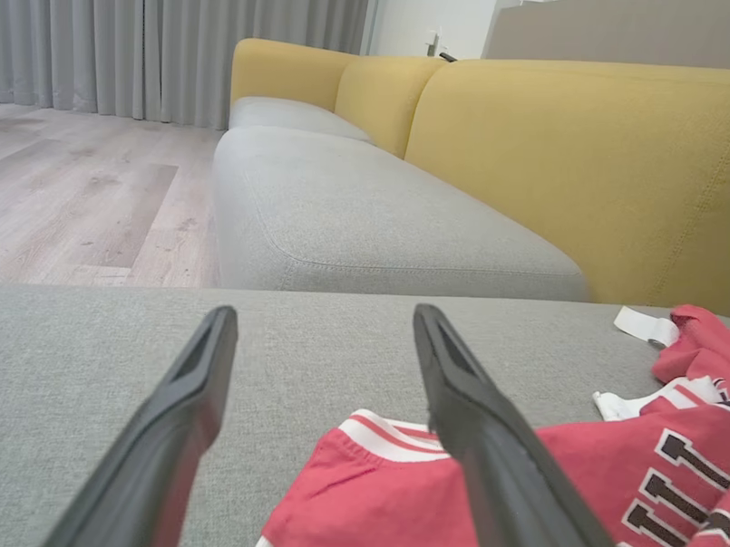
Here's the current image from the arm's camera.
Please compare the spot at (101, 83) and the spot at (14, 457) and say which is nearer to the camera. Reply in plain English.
The spot at (14, 457).
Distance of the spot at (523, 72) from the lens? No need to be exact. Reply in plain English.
That's 1.1 metres.
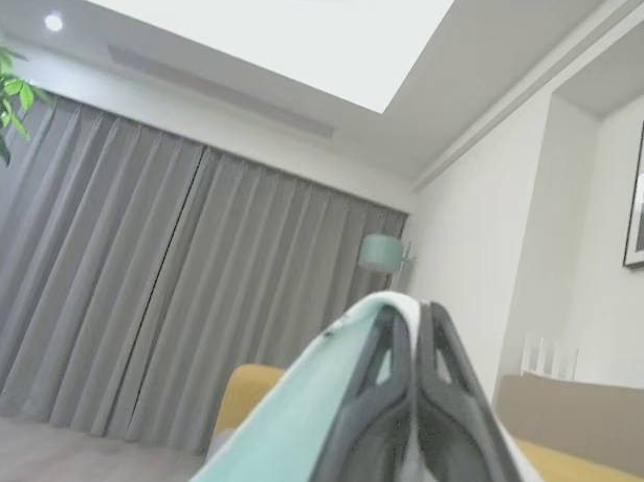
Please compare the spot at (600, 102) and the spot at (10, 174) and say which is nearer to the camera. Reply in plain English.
The spot at (600, 102).
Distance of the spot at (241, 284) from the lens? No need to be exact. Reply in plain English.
That's 3.7 metres.
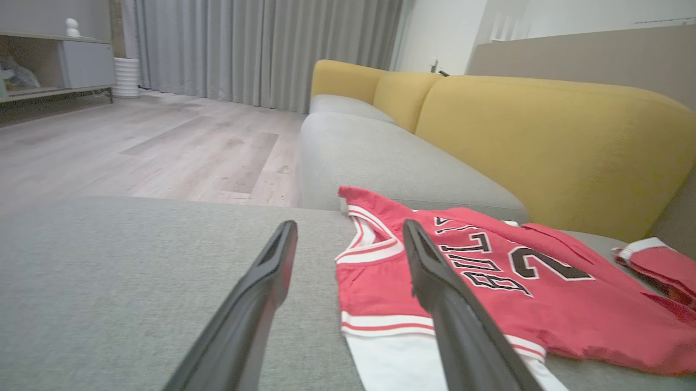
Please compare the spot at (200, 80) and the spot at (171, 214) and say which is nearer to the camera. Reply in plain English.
The spot at (171, 214).
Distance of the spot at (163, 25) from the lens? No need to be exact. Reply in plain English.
That's 2.8 metres.
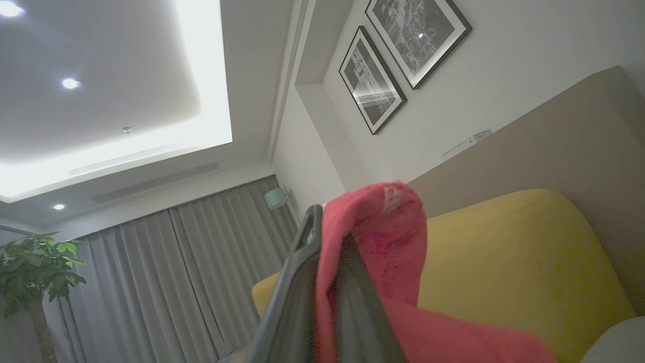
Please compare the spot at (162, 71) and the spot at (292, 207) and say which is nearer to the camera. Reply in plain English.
The spot at (162, 71).
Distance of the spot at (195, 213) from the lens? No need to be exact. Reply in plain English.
That's 3.4 metres.
